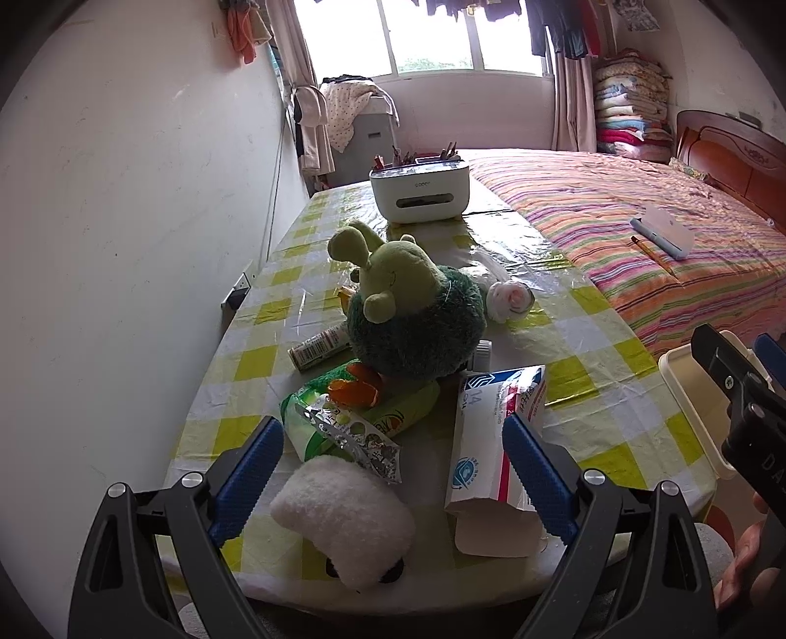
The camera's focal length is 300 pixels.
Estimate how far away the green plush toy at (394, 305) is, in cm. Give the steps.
Actual span ≈ 9.3 cm
Endpoints: (358, 359), (428, 256)
Span in pixels = √((428 − 358)² + (359 − 256)²) = 125 px
Depth = focal length × actual span ÷ span in pixels = 300 × 9.3 ÷ 125 = 22.3 cm
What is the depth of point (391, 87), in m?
1.963
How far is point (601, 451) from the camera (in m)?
0.198
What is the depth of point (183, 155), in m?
0.543
